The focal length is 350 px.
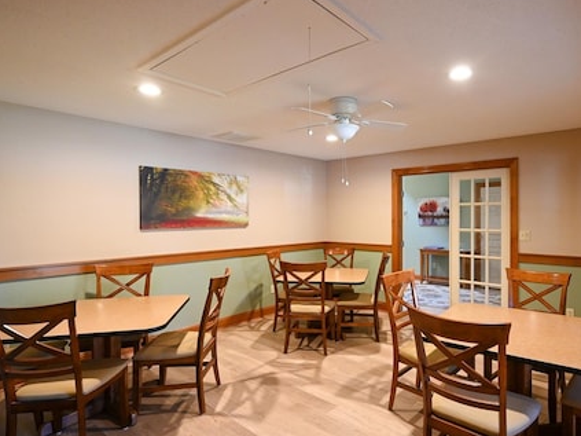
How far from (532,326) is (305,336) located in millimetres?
2704

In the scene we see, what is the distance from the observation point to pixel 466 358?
59.1 inches

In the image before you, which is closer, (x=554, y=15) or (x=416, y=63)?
(x=554, y=15)

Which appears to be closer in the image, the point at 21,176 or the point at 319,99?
the point at 319,99

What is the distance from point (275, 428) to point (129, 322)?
3.93ft

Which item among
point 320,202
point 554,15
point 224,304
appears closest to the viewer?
point 554,15

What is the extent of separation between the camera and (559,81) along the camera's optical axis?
2.20 m

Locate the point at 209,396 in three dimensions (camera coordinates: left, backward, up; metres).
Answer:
(0.60, -2.87, -1.40)

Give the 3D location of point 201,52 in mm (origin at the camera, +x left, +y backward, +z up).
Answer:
(491, -2174, 957)

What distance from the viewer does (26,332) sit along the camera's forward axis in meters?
2.54

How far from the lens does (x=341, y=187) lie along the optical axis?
5757 mm

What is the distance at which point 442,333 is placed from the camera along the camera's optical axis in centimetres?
149

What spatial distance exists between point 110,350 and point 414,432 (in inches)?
87.1

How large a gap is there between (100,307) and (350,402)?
2050 millimetres

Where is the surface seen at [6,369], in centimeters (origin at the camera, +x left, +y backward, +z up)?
(147, -212, -80)

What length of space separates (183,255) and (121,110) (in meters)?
1.68

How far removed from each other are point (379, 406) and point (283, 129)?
112 inches

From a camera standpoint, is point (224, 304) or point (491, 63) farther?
point (224, 304)

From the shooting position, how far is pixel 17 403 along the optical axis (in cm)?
215

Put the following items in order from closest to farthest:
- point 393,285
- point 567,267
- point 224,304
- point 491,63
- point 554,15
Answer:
1. point 554,15
2. point 491,63
3. point 393,285
4. point 567,267
5. point 224,304

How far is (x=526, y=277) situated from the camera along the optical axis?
258 centimetres

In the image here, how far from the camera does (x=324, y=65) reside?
86.8 inches

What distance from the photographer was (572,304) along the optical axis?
337 cm
